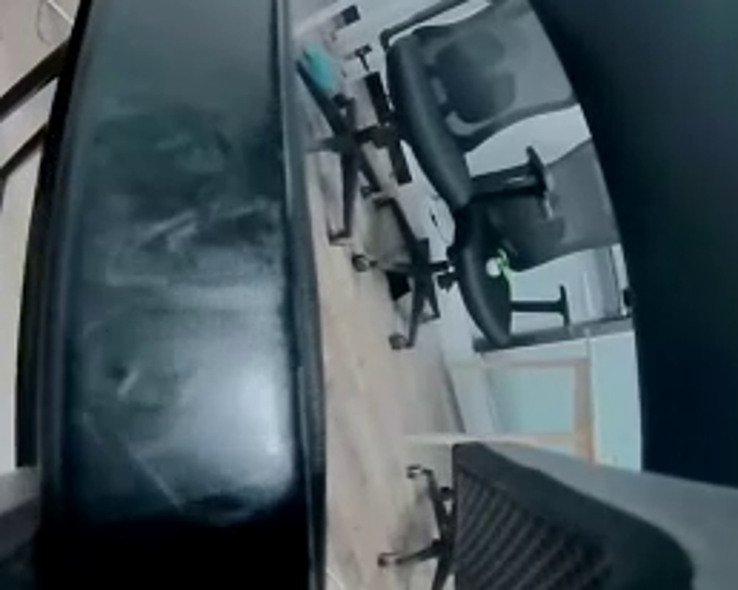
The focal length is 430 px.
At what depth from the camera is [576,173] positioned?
66.07 inches

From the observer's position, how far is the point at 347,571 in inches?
53.39

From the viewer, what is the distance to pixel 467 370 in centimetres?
260.5

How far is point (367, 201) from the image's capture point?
1831mm

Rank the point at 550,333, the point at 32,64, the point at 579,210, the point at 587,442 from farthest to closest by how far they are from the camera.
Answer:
the point at 550,333 > the point at 579,210 > the point at 587,442 > the point at 32,64

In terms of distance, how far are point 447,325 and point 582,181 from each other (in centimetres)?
106.6

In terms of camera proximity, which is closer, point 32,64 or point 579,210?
point 32,64

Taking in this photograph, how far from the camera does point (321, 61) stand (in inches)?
64.13

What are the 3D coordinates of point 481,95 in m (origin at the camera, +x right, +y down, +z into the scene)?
(0.442, -0.739, 1.516)

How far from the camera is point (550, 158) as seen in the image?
1.89 meters

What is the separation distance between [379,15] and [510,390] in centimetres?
233.8

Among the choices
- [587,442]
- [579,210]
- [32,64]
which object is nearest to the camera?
[32,64]

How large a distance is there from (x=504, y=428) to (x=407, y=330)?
1.36 meters

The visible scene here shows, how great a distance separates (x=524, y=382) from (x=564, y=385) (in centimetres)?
25.0

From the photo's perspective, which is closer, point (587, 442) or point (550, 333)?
point (587, 442)

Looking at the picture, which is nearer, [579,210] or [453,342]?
[579,210]

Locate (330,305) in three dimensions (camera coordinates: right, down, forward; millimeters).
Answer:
(-132, 36, 1479)

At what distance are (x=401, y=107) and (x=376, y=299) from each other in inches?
34.15

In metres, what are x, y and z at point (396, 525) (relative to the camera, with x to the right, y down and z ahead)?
(0.127, 0.946, 1.694)

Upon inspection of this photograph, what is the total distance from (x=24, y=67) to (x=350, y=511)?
5.099 feet

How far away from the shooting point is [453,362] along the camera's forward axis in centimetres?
247.0

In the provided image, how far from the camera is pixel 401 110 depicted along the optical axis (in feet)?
3.62

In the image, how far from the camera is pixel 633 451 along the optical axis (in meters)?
2.42
